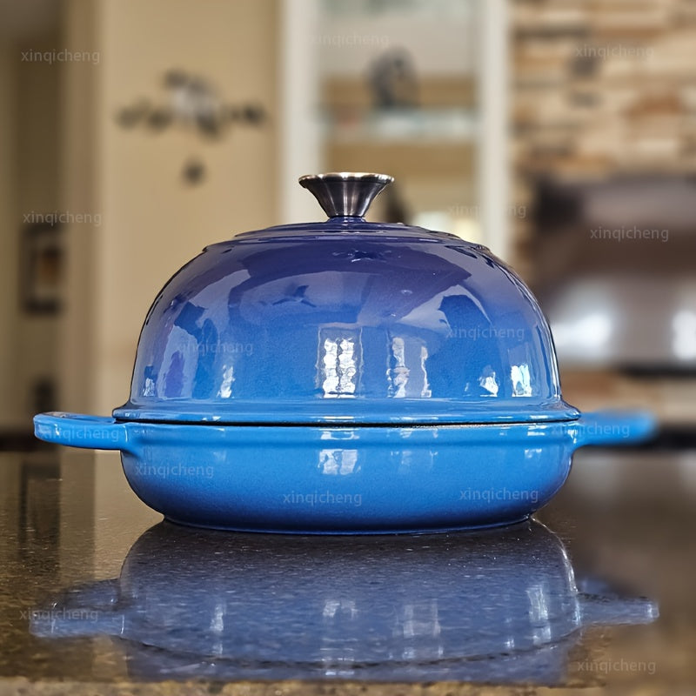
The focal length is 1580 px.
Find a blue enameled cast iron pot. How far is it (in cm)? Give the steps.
Location: (344, 382)
Endpoints: (35, 421), (648, 417)
Apparent size = √((648 - 35)² + (421 - 417)²) = 613 px
Physical size ≈ 33.0 cm
Distance = focal length × physical size / apparent size = 1580 × 33.0 / 613 = 85.1 cm
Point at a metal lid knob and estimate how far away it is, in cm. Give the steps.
Location: (345, 191)
Endpoints: (300, 185), (393, 179)
Apparent size = √((393 - 300)² + (185 - 179)²) = 93 px
Physical size ≈ 5.5 cm
Distance = focal length × physical size / apparent size = 1580 × 5.5 / 93 = 93.4 cm
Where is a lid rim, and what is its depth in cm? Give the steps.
Location: (352, 418)
Endpoints: (116, 418), (578, 418)
Apparent size = 578 - 116 = 462 px
Physical size ≈ 24.4 cm
Distance = focal length × physical size / apparent size = 1580 × 24.4 / 462 = 83.4 cm
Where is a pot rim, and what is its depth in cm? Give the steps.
Location: (349, 412)
Endpoints: (112, 412), (578, 412)
Apparent size = 578 - 112 = 466 px
Physical size ≈ 24.5 cm
Distance = focal length × physical size / apparent size = 1580 × 24.5 / 466 = 83.1 cm
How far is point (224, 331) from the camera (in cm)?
85.7
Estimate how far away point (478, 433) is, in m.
0.834
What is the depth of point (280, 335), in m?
0.844
